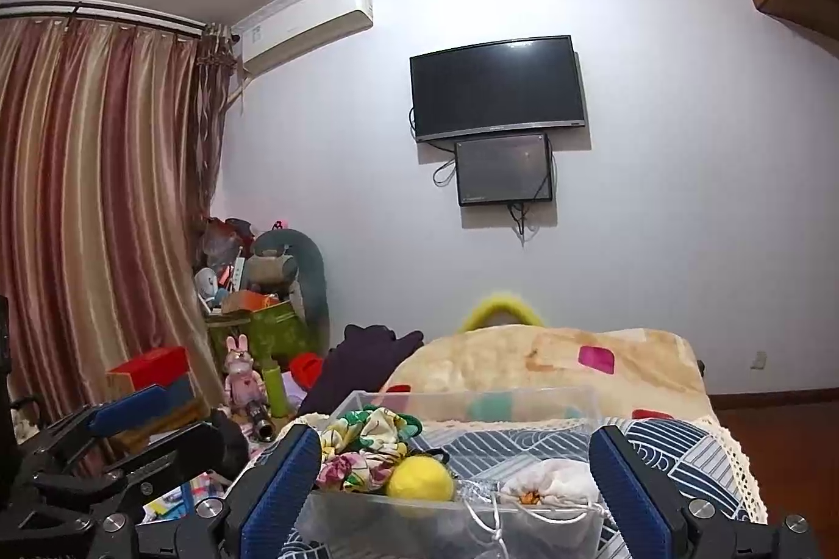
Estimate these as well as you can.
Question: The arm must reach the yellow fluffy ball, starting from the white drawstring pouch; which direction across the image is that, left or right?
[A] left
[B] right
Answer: [A]

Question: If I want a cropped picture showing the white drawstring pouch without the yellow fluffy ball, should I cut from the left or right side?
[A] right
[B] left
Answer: [B]

